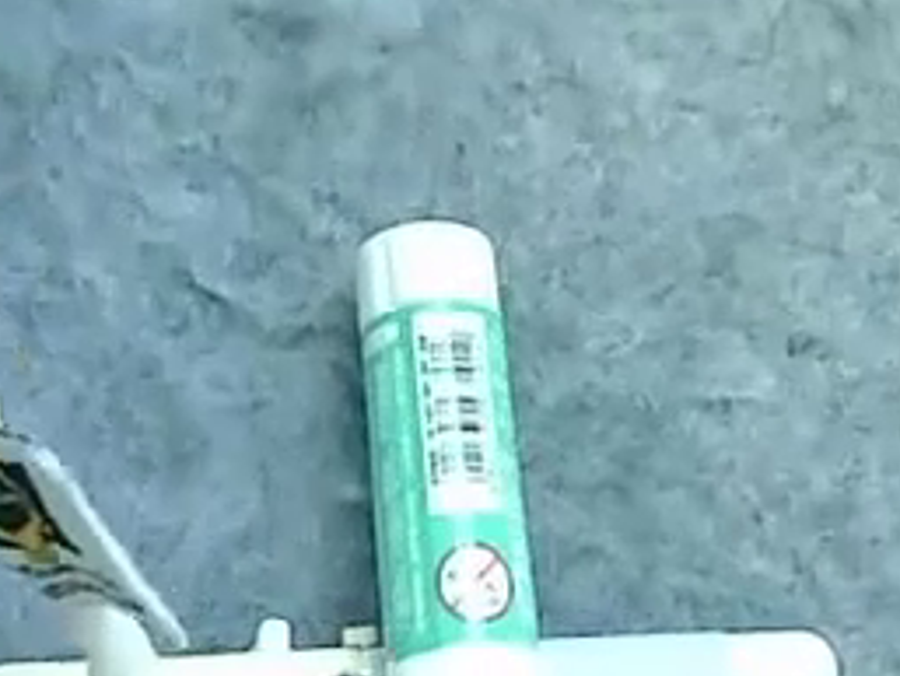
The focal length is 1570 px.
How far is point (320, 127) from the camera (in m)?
0.227
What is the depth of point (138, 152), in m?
0.226
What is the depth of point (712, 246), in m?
0.224
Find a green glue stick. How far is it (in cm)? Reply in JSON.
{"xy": [464, 670], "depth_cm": 19.3}
